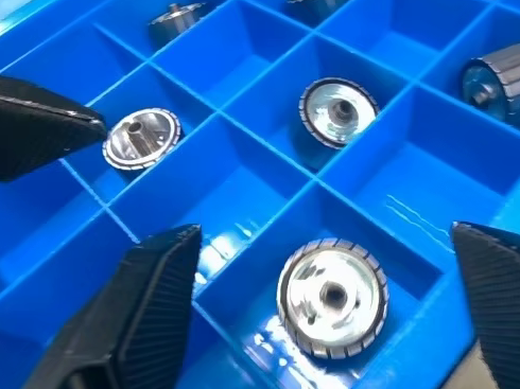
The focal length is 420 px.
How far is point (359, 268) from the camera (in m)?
0.148
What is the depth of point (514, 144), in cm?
14.7
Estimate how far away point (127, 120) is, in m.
0.194
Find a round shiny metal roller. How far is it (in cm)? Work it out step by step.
Pixel: (332, 289)
Endpoints: (332, 239), (332, 357)
Size in pixels = 357 - 239 = 118 px
True size ≈ 4.1 cm
Distance from the camera = focal length × true size / size in pixels = 420 × 4.1 / 118 = 14.6 cm
